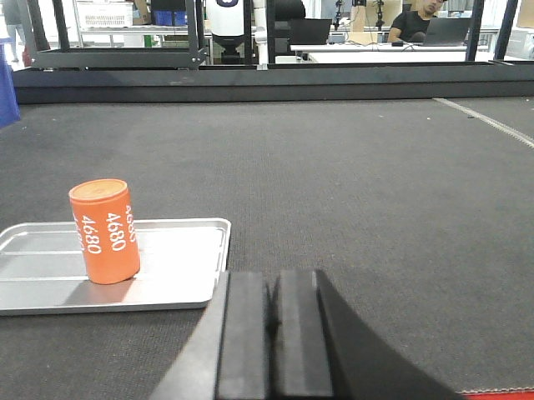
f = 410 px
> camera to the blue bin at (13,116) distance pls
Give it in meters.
0.877
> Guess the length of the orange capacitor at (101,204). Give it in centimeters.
9.1
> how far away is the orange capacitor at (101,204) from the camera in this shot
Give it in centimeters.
33.4
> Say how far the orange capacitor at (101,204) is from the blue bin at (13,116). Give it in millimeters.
693
